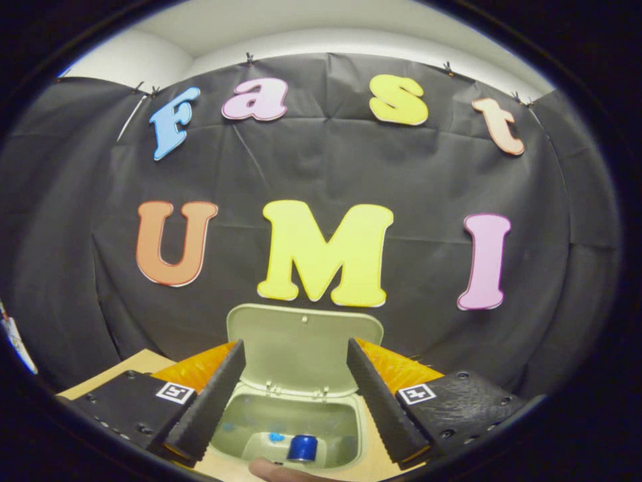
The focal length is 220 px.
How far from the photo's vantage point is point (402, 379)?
81mm

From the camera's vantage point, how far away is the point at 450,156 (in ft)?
1.614

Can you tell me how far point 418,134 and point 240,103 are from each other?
581 mm

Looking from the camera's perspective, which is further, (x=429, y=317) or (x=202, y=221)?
(x=202, y=221)

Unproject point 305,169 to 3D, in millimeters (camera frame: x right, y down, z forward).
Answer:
(-38, -221, 555)

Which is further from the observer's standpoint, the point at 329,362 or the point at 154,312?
the point at 154,312

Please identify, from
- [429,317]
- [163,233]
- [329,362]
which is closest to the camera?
[329,362]

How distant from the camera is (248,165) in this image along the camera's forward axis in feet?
1.845

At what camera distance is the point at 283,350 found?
0.233 metres

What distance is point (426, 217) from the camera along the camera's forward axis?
1.673ft

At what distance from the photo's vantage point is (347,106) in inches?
20.70

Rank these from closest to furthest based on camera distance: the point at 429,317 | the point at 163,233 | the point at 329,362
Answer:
the point at 329,362, the point at 429,317, the point at 163,233

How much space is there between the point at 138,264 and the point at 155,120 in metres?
0.653

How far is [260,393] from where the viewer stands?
239 millimetres

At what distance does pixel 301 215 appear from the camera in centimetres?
55.4

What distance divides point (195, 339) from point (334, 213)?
0.612 metres

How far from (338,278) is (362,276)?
0.062 m

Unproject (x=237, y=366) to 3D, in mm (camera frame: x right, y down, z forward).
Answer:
(-54, 95, 111)

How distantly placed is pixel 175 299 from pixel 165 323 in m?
0.121

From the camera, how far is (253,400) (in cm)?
23.5

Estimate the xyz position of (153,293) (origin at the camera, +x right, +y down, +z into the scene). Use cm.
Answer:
(-54.0, 19.2, 51.4)

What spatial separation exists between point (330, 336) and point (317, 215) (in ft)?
1.254

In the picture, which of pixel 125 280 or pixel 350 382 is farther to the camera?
pixel 125 280
